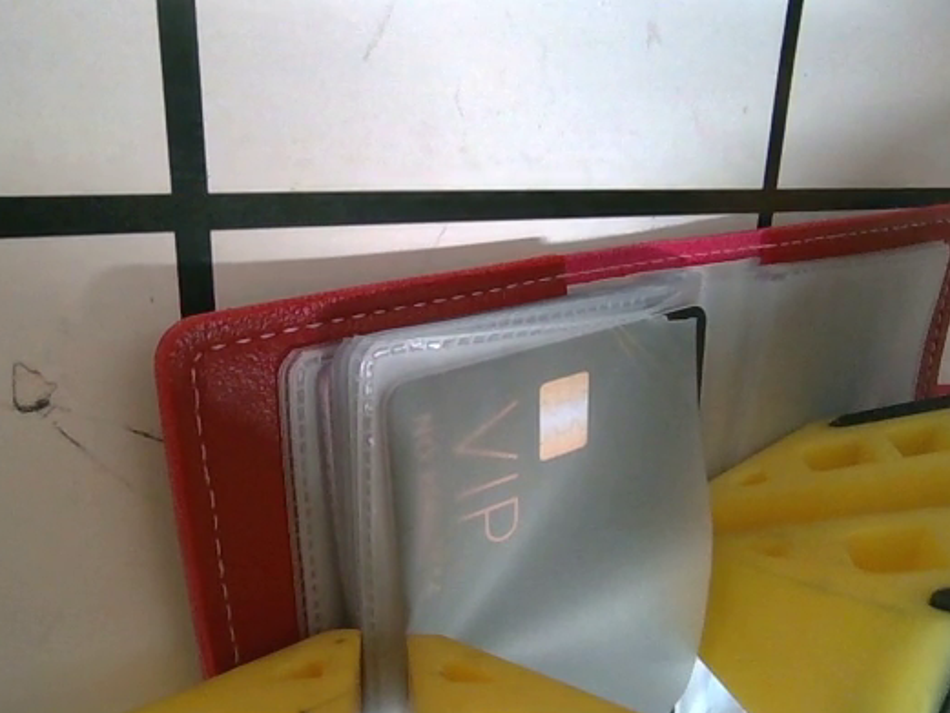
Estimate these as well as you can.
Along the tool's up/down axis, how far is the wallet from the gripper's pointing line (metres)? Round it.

0.03m up

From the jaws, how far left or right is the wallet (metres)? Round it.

0.08m to the right

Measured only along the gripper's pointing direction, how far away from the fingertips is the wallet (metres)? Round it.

0.06m

